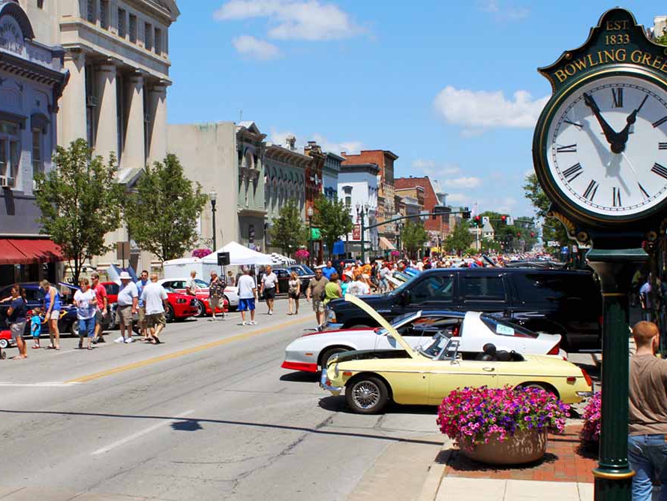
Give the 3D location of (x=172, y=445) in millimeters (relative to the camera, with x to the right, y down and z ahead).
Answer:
(-1987, 2406, 10630)

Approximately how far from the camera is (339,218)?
76.5m

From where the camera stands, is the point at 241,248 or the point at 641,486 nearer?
the point at 641,486

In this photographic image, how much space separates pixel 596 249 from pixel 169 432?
810 cm

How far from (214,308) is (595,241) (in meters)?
28.8

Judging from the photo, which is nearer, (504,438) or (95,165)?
(504,438)

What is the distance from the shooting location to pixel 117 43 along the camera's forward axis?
49409mm

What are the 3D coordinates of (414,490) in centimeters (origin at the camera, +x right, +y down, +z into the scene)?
(82, 243, 868)

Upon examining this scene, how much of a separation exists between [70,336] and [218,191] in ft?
128

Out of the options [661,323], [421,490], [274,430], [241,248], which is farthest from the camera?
[241,248]

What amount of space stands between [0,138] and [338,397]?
2433 cm

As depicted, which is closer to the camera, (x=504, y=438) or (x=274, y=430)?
(x=504, y=438)

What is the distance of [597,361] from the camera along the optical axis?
17228 millimetres

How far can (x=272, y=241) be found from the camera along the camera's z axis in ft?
222

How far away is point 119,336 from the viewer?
26.1 meters

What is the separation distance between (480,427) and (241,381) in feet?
25.8

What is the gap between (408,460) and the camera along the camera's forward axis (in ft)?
32.5

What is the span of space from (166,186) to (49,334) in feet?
77.7

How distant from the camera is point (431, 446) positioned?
10.6 m

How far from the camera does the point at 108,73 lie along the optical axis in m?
48.7

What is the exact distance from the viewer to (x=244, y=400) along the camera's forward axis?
546 inches

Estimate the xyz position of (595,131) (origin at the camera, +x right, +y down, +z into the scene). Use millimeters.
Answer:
(1396, -636, 4556)

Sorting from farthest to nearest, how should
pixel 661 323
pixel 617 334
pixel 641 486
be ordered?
pixel 661 323, pixel 641 486, pixel 617 334
